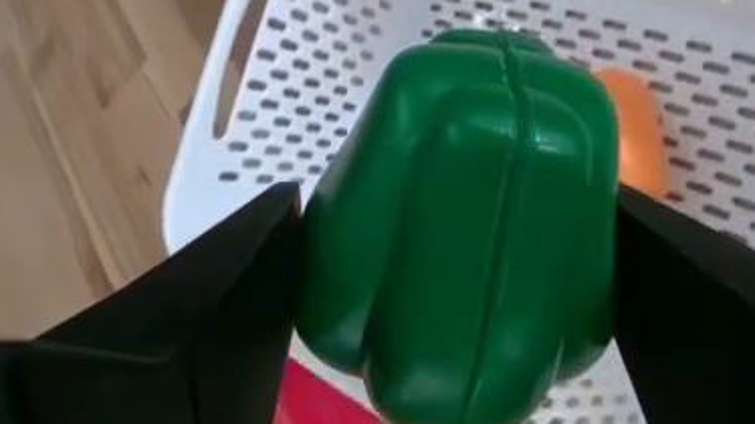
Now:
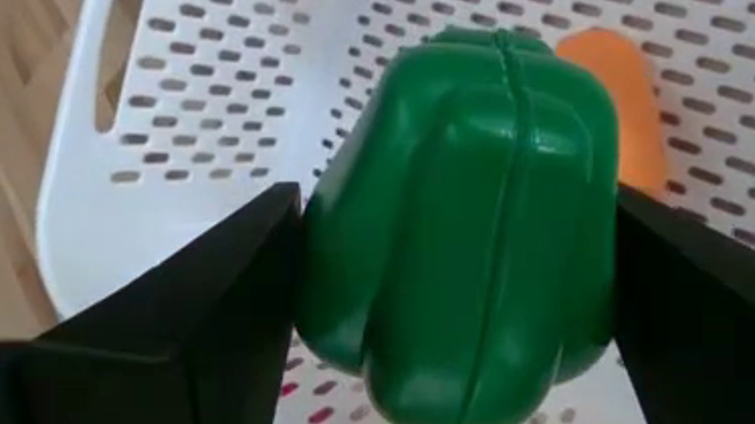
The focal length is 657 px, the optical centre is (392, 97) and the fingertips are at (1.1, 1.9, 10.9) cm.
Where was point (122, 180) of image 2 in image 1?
[226, 180]
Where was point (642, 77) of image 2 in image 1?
[649, 108]
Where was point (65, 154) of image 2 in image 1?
[190, 154]
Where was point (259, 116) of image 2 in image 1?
[329, 135]
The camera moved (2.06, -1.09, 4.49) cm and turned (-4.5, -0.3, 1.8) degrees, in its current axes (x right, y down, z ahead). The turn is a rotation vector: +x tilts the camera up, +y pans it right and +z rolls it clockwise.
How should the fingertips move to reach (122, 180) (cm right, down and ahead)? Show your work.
Same point in image 1: (226, 180)
Lens distortion: small
With the camera's turn undone = (226, 180) rotated by (4.5, 0.3, -1.8) degrees = (233, 133)
Parallax in x = 233 - 122 = 111 px
Pixels from centre = 233 - 392 = -159 px
Depth = (focal length × move right - pixels from centre × move ahead) / parallax = (657 × 2.06 - (-159) × 4.49) / 111 = (1353.42 - (-713.91)) / 111 = 2067.33 / 111 = 18.6 cm
Right of the camera = (x - centre x) × depth / focal length = (122 - 392) × 18.6 / 657 = -7.6 cm
Down from the camera = (y - centre y) × depth / focal length = (180 - 97) × 18.6 / 657 = 2.3 cm
From the fingertips = (right, down, depth) - fingertips = (-7.6, 2.3, 18.6) - (1.1, 1.9, 10.9) = (-8.7, 0.4, 7.7) cm
If I closed now, would that point be between the fingertips? no
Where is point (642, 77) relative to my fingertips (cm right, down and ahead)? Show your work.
Same point in image 1: (649, 108)
Lens distortion: small
With the camera's turn undone = (649, 108) rotated by (4.5, 0.3, -1.8) degrees = (653, 48)
Parallax in y = 48 - 77 = -29 px
Pixels from centre = 48 - 97 = -49 px
Depth = (focal length × move down - pixels from centre × move ahead) / parallax = (657 × (-1.09) - (-49) × 4.49) / (-29) = (-716.13 - (-220.01)) / (-29) = -496.12 / (-29) = 17.1 cm
Right of the camera = (x - centre x) × depth / focal length = (642 - 392) × 17.1 / 657 = 6.5 cm
Down from the camera = (y - centre y) × depth / focal length = (77 - 97) × 17.1 / 657 = -0.5 cm
From the fingertips = (right, down, depth) - fingertips = (6.5, -0.5, 17.1) - (1.1, 1.9, 10.9) = (5.4, -2.4, 6.2) cm
If I closed now, would that point be between the fingertips? no
